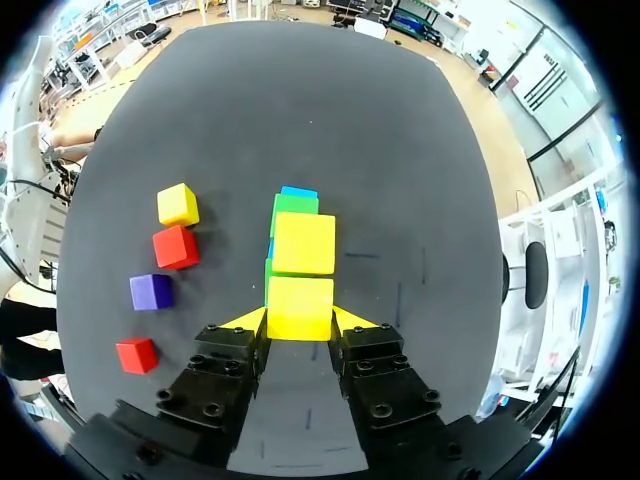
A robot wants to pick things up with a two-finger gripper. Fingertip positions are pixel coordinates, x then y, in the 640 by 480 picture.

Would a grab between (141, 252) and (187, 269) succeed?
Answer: No

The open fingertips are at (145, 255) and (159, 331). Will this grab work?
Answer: Yes

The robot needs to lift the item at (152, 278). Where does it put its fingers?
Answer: [[154, 264], [170, 320]]

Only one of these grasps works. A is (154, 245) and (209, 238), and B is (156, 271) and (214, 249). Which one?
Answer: A

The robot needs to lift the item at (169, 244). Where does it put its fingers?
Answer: [[152, 260], [212, 240]]

